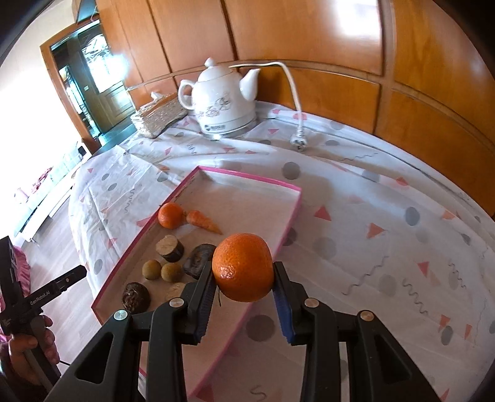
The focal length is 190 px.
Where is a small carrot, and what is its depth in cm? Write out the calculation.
Position in the image: (204, 221)
Edge pixels: (186, 214), (218, 226)
Span in pixels = √((218 − 186)² + (226 − 214)²) = 34 px
Real span ≈ 4.9 cm
Distance = focal length × real span / span in pixels = 190 × 4.9 / 34 = 27.4 cm
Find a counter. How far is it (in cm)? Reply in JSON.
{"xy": [387, 216], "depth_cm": 23.2}
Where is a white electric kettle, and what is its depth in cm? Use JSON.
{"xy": [223, 102], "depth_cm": 35.9}
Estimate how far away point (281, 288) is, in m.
0.09
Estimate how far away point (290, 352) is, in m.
0.16
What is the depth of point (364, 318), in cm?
6.1
